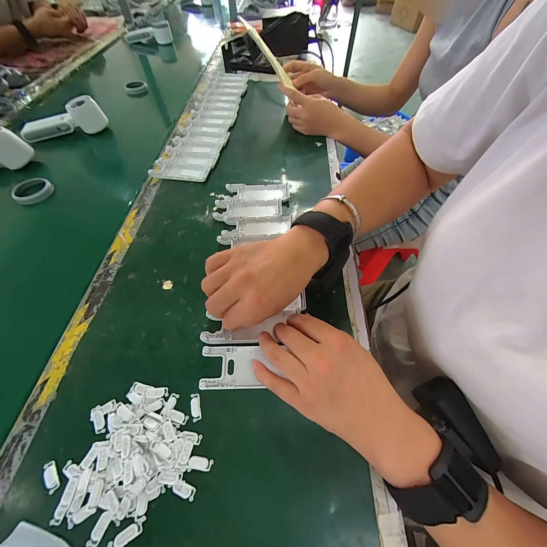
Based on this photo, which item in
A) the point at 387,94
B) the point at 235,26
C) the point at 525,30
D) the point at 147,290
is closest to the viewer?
the point at 525,30

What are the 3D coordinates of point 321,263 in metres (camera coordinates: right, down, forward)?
(0.048, -0.010, 0.236)

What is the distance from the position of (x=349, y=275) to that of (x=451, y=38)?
528 millimetres

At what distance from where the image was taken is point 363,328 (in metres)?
0.269

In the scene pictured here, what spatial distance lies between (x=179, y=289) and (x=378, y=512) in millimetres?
287

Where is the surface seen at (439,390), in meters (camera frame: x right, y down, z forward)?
(0.140, 0.099, 0.201)

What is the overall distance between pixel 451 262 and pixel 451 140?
0.402ft

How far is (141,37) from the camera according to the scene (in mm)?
910

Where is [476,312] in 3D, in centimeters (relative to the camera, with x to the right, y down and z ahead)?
(14.2, 2.7, 16.6)

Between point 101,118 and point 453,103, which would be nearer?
point 453,103

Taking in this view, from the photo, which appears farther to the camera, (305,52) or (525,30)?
(305,52)

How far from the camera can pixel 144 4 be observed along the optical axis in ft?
4.093

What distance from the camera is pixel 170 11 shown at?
4.901 ft

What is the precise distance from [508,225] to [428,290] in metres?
0.070

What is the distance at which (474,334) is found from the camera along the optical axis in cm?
16.5

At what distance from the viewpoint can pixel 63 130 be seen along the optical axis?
0.518 m

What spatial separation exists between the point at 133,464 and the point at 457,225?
322mm

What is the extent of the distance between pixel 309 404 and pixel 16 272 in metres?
0.538

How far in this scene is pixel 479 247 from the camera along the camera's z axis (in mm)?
167

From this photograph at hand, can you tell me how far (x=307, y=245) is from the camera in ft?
0.741

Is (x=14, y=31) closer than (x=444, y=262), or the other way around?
(x=444, y=262)

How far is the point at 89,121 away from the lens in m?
0.525

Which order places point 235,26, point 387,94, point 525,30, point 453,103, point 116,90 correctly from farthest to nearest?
point 116,90 > point 235,26 > point 387,94 > point 453,103 > point 525,30
